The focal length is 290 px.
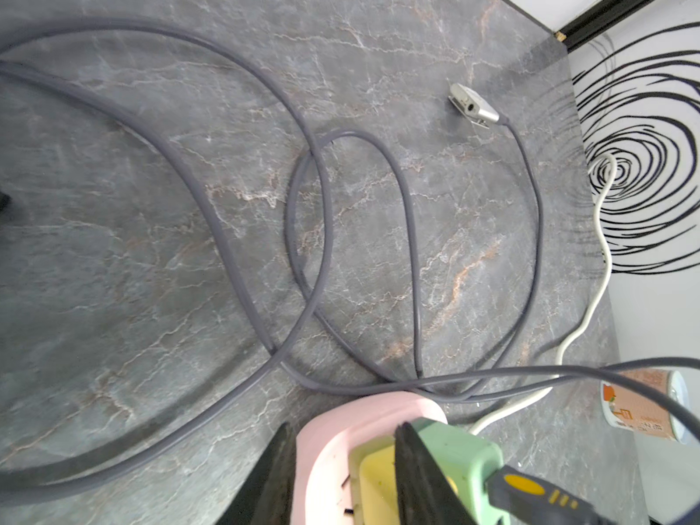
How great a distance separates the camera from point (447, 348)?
229 millimetres

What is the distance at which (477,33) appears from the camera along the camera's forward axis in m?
0.310

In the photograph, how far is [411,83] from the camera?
0.794 feet

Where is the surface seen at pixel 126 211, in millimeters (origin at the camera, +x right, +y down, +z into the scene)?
(-97, -21, 127)

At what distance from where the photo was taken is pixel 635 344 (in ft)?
1.497

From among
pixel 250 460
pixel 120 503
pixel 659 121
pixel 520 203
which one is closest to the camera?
pixel 120 503

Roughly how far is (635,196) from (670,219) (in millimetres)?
50

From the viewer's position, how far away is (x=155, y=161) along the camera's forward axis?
0.135 meters

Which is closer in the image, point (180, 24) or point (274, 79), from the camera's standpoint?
point (180, 24)

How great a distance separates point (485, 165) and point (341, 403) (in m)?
0.246

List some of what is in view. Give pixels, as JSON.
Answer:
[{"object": "small can", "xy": [639, 405]}]

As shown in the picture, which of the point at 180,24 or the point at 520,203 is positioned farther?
the point at 520,203

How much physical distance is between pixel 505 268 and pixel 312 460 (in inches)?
9.54

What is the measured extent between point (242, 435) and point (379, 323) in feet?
0.324

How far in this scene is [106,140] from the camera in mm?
126

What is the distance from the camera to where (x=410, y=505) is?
0.073 m

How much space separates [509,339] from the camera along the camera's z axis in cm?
27.8

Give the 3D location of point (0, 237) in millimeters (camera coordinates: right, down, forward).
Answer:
(-127, -8, 105)
